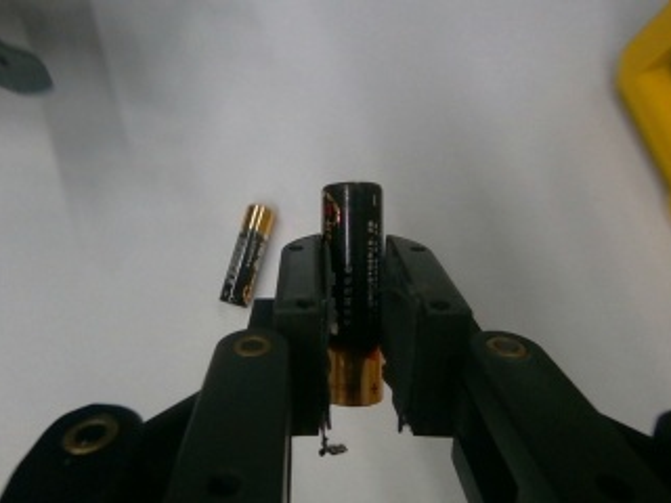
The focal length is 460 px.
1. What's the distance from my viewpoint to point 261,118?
about 0.243 meters
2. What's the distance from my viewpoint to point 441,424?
about 0.081 meters
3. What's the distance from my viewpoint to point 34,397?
about 0.212 meters
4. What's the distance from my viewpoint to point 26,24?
about 0.253 meters
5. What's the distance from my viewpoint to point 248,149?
about 0.239 meters
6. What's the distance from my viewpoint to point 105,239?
about 0.228 meters
